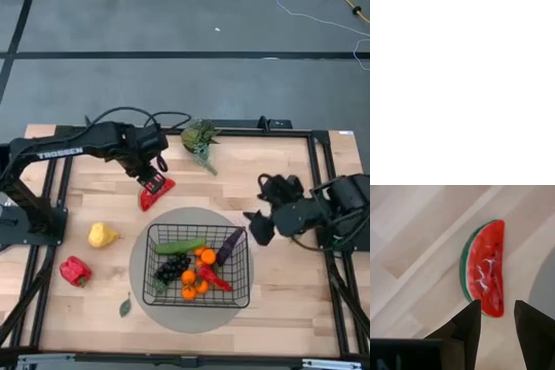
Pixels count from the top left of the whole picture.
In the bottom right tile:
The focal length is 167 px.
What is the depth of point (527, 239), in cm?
26.8
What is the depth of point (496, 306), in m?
0.255
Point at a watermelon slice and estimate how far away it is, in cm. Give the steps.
Location: (484, 270)
Edge pixels: (459, 268), (501, 268)
Span in the image = 501 - 459 = 42 px
Actual span ≈ 6.4 cm
Depth = focal length · actual span / span in the image = 167 · 6.4 / 42 = 25.4 cm
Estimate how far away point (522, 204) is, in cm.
26.2
